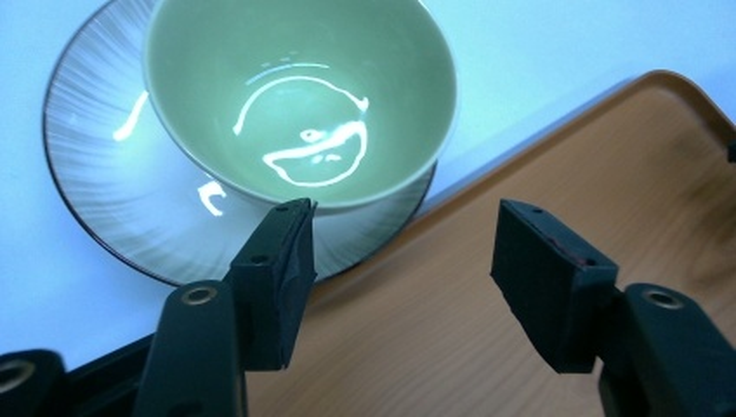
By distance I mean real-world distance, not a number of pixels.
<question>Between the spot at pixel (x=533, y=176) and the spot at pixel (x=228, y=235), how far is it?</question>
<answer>18.1 cm</answer>
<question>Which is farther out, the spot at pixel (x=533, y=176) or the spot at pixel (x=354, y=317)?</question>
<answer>The spot at pixel (x=533, y=176)</answer>
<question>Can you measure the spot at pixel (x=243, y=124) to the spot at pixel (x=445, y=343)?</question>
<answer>15.7 cm</answer>
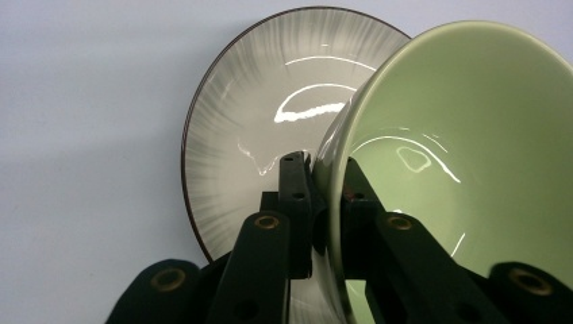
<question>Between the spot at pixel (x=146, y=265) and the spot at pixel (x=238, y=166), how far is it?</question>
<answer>6.7 cm</answer>
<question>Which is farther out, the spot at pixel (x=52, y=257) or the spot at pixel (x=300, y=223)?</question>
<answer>The spot at pixel (x=52, y=257)</answer>
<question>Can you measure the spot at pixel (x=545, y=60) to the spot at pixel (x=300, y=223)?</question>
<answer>10.9 cm</answer>
